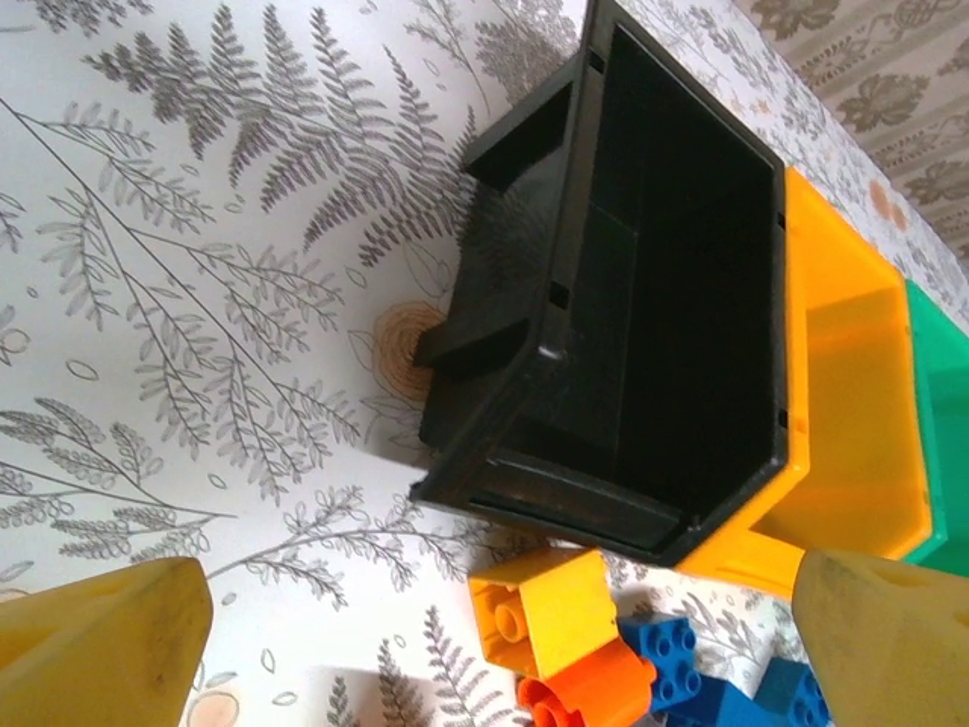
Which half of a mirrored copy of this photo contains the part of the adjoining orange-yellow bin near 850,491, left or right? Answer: left
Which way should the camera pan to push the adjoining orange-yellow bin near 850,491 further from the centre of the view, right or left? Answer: left
